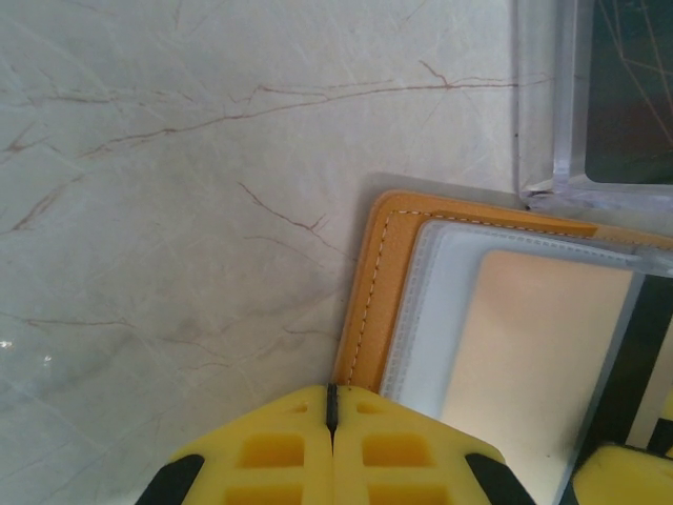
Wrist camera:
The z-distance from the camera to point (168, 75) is 7 cm.
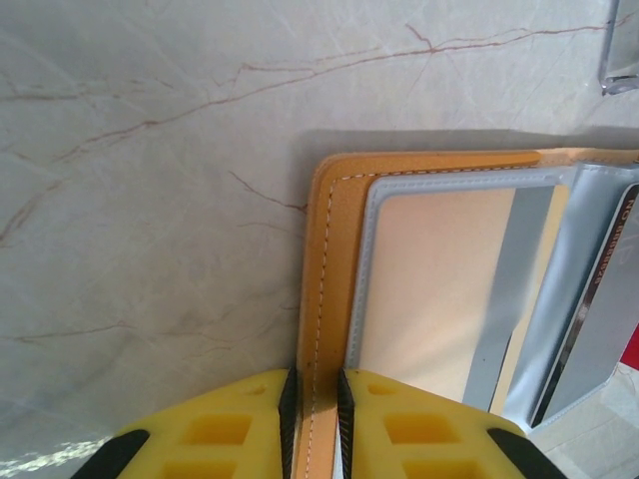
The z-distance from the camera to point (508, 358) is 11 cm.
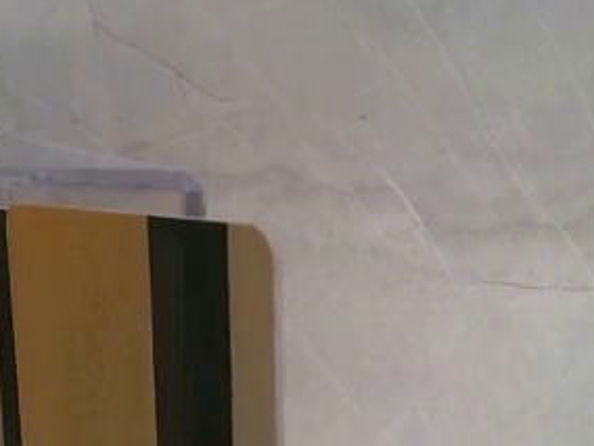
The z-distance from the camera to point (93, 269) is 9 cm.
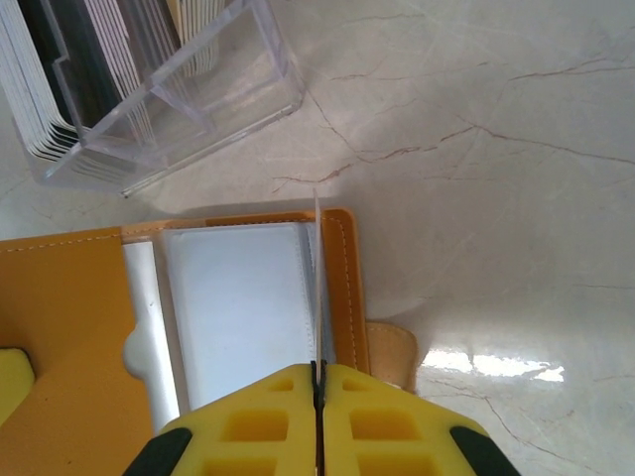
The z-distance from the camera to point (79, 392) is 15 cm.
